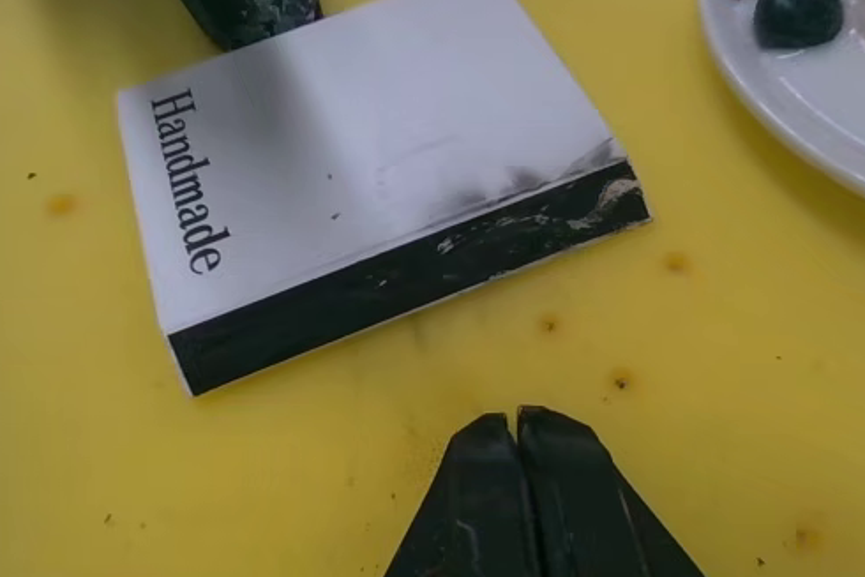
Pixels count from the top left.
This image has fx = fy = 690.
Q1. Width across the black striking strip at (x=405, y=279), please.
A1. 10 mm.

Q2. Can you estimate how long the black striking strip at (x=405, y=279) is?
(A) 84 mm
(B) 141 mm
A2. A

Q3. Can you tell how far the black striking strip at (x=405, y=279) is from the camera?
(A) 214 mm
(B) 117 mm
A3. B

